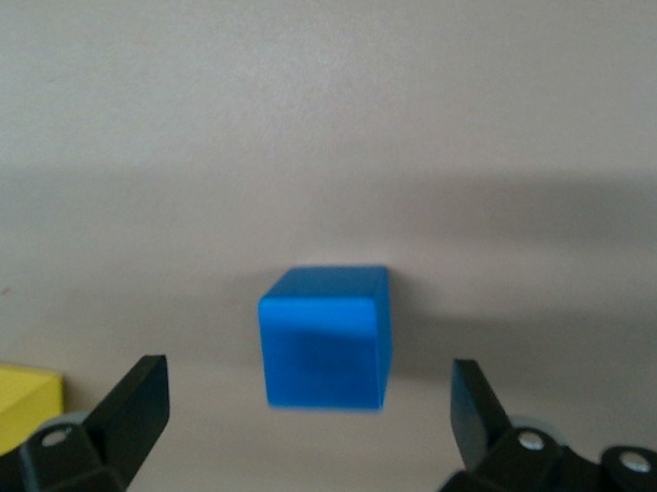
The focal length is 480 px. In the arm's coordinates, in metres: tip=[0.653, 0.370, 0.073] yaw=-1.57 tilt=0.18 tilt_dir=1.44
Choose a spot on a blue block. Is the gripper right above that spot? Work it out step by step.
Blue block: at (323, 316)
Spot straight below the gripper: (333, 335)
Offset right in the picture ~ -0.004 m
Offset up in the picture ~ 0.007 m
Picture right, in the arm's axes = (cos(yaw), sin(yaw)) = (cos(-1.57), sin(-1.57)) = (0.001, -1.000)
Picture up, in the arm's axes = (-sin(yaw), cos(yaw)) = (1.000, 0.001)
Move = offset right * picture right + offset up * picture up = -0.004 * (0.001, -1.000) + 0.007 * (1.000, 0.001) = (0.007, 0.004) m
New position = tip + move = (0.653, 0.370) + (0.007, 0.004) = (0.660, 0.374) m
Length of the move = sqrt(0.007**2 + 0.004**2) = 0.008 m
Lined up (within 0.02 m)? 0.008 < 0.02, so yes
